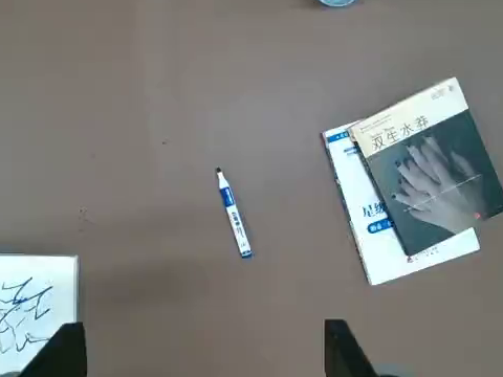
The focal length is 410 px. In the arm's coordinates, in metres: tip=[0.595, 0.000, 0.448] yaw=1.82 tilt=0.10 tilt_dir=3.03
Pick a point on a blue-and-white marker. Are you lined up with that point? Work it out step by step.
Blue-and-white marker: at (225, 190)
Going straight down, the gripper lands at: (215, 212)
Gap right in the image ~ 0.015 m
Gap up in the image ~ 0.033 m
Image right, in the arm's axes = (cos(yaw), sin(yaw)) = (cos(1.82), sin(1.82)) = (-0.247, 0.969)
Image up, in the arm's axes = (-sin(yaw), cos(yaw)) = (-0.969, -0.247)
Move = gap right * image right + gap up * image up = 0.015 * (-0.247, 0.969) + 0.033 * (-0.969, -0.247) = (-0.036, 0.006) m
Goal = tip + move = (0.595, 0.000) + (-0.036, 0.006) = (0.559, 0.006) m
Length of the move = sqrt((-0.036)**2 + 0.006**2) = 0.036 m
Lined up (within 0.02 m)? 0.036 >= 0.02, so no
